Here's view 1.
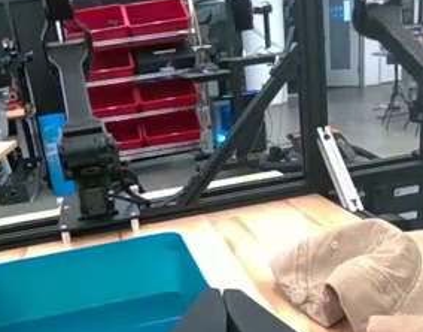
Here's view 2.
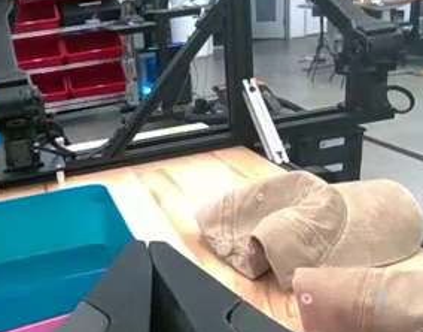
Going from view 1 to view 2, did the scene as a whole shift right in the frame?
no
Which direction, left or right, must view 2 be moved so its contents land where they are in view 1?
right
